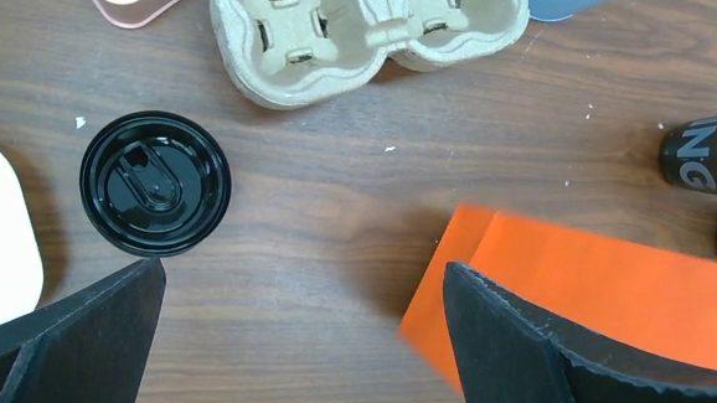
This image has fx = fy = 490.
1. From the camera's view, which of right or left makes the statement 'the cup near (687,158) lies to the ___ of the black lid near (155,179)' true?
right
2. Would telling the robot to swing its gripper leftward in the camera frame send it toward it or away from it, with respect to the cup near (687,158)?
away from it
